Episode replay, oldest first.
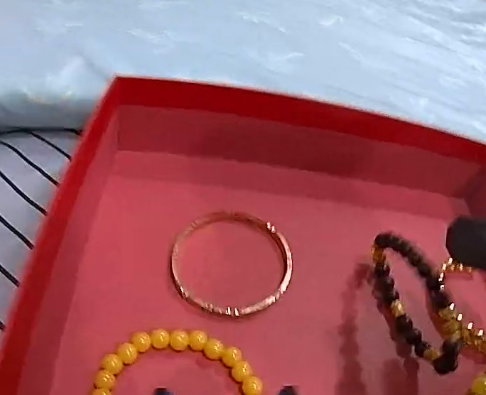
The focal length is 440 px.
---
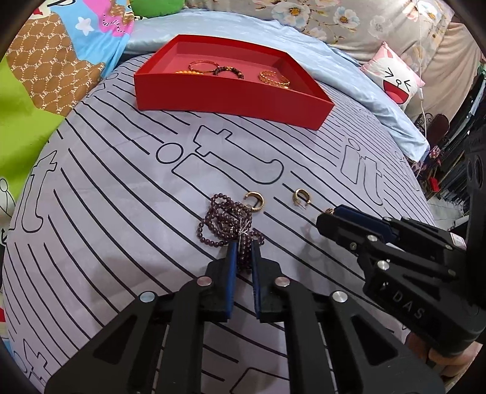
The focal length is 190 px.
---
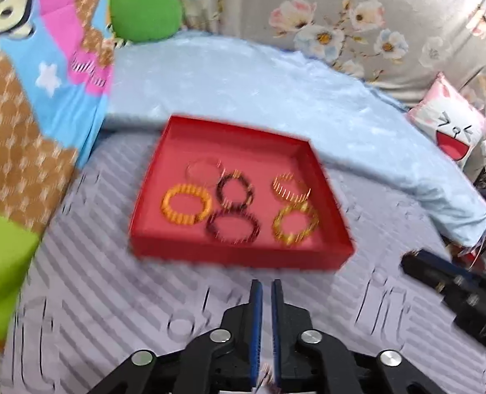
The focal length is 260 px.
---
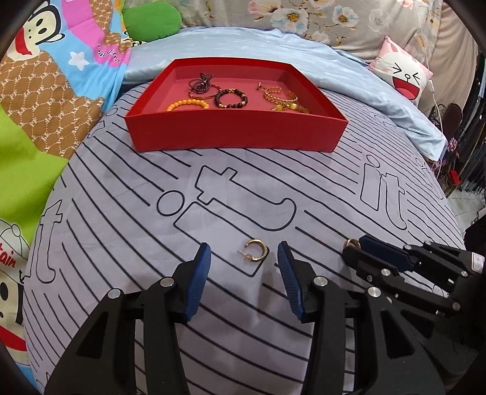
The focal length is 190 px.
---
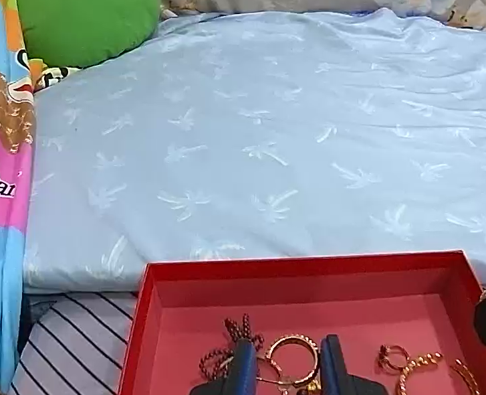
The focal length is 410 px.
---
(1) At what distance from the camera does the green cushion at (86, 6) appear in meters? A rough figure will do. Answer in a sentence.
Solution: In camera coordinates, the green cushion at (86, 6) has a depth of 0.73 metres.
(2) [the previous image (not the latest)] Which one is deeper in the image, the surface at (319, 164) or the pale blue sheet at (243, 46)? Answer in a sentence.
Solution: Seen from the camera, of the pale blue sheet at (243, 46) and the surface at (319, 164) the further one is the pale blue sheet at (243, 46).
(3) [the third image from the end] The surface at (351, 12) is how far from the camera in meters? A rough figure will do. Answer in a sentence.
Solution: From the lens, the surface at (351, 12) is about 0.81 metres away.
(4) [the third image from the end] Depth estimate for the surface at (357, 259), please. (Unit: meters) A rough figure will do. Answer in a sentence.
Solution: The range from the camera to the surface at (357, 259) is 0.32 metres.
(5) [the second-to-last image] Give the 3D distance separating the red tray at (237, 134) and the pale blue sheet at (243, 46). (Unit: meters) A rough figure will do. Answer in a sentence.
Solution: The red tray at (237, 134) and the pale blue sheet at (243, 46) sit about 0.47 metres from each other.
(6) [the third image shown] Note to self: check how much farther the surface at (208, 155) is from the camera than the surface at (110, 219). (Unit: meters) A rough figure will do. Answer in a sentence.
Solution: Compared with the surface at (110, 219), the surface at (208, 155) is farther from the lens by 0.13 metres.
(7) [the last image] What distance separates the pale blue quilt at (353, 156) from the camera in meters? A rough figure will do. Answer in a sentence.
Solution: From the look of it, the pale blue quilt at (353, 156) is 0.42 metres from the camera.
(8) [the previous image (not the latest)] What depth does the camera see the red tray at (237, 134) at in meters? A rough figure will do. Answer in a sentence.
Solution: The z-distance from the camera to the red tray at (237, 134) is 0.18 metres.
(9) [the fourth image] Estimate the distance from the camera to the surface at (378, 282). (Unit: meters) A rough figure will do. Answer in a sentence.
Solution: The range from the camera to the surface at (378, 282) is 0.09 metres.
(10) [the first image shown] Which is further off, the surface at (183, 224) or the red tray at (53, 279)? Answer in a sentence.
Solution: Of the surface at (183, 224) and the red tray at (53, 279), the one farther from the camera is the surface at (183, 224).
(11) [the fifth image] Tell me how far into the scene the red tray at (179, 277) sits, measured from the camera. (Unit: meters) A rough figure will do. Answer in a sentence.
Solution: The distance between the lens and the red tray at (179, 277) is 0.30 metres.
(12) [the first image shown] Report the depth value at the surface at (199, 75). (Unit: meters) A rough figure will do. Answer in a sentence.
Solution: The range from the camera to the surface at (199, 75) is 0.26 metres.
